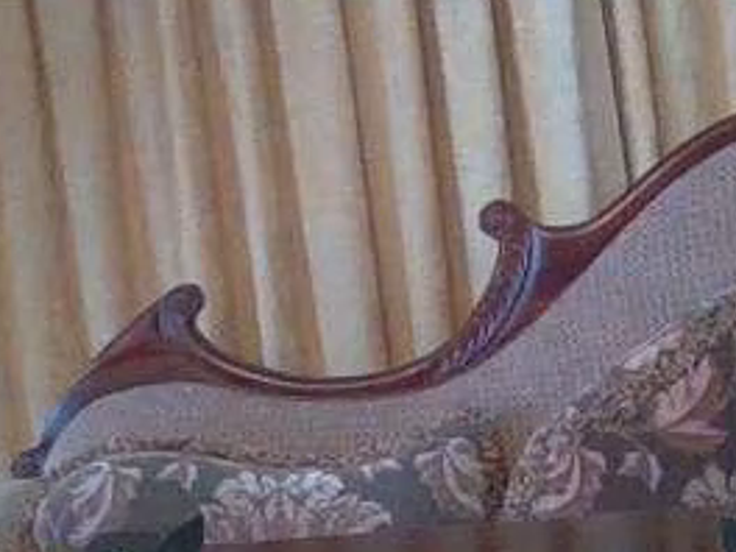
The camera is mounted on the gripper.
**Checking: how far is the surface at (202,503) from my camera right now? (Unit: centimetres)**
about 160.6 centimetres

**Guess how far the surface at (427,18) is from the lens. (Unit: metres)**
about 2.289 metres

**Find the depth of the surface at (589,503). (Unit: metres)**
about 1.460 metres

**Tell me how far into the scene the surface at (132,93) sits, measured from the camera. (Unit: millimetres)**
about 2427 millimetres

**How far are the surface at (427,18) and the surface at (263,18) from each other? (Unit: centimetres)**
about 35.5 centimetres

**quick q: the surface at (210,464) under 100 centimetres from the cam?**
no

